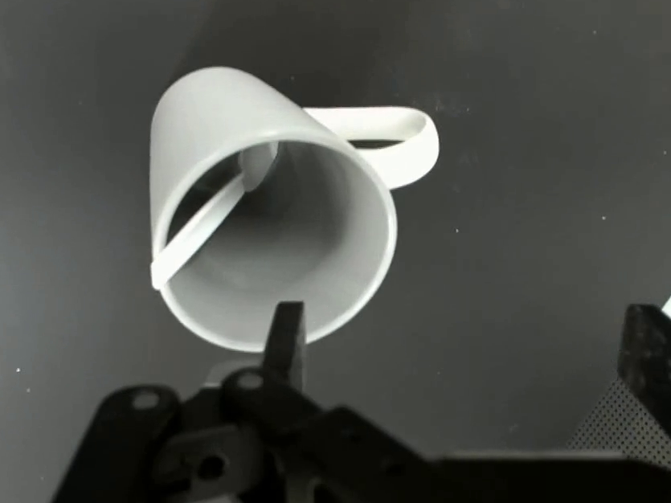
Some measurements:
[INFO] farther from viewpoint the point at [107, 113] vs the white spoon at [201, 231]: point at [107, 113]
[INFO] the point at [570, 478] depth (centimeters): 9
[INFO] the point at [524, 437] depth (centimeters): 53
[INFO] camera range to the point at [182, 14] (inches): 11
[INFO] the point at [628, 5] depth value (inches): 14
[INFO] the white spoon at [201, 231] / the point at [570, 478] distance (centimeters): 16
